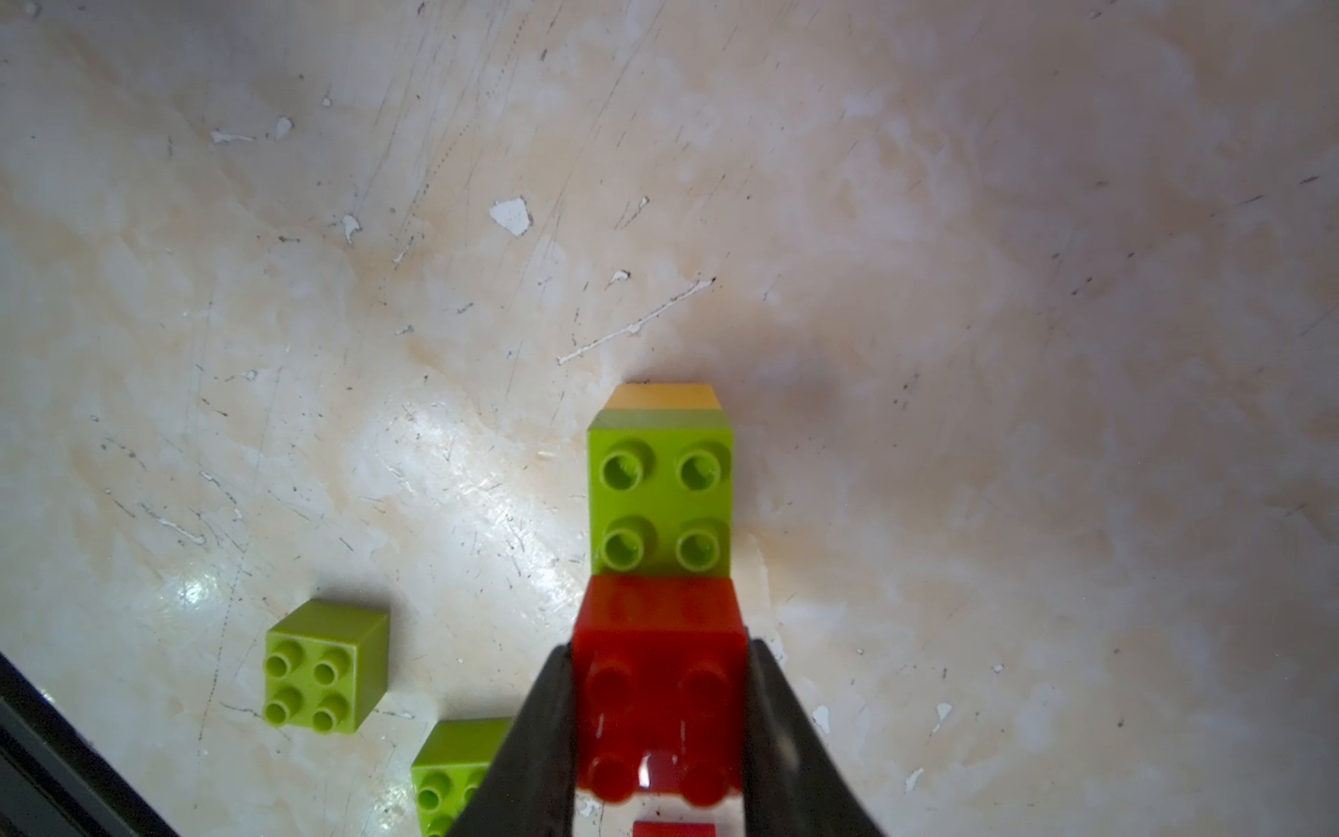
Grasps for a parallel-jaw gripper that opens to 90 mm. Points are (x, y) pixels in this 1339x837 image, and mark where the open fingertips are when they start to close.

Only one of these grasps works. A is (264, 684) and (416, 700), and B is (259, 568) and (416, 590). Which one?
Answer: A

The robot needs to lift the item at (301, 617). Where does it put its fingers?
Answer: [[294, 541], [378, 760]]

